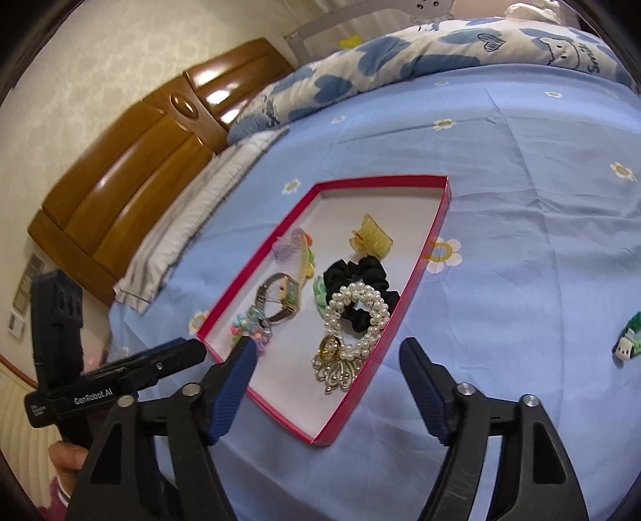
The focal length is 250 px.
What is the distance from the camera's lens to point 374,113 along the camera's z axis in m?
0.516

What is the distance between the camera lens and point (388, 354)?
0.182 metres

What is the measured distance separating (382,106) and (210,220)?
0.547 m

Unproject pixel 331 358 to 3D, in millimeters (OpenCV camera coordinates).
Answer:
(5, 68, 192)

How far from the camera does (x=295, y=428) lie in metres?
0.156

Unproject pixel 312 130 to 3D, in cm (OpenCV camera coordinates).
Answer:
(-4.0, -42.8, 64.2)

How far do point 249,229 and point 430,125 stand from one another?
0.391m

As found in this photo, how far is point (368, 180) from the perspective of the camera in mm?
314

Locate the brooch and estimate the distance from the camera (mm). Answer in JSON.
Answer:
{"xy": [335, 367], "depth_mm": 189}

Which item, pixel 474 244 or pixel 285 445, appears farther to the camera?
pixel 474 244

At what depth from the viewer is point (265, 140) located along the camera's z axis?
0.738 metres

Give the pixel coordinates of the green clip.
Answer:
[629, 339]

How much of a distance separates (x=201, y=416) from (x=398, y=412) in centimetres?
13.6

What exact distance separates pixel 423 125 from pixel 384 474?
0.505 m

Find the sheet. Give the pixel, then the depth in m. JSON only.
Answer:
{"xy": [521, 261], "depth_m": 0.164}

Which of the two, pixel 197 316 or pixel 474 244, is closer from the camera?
pixel 474 244

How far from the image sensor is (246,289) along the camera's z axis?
313 millimetres

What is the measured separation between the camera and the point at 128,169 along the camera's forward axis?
2.283 feet

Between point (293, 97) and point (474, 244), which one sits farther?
point (293, 97)

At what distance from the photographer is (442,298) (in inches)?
7.36
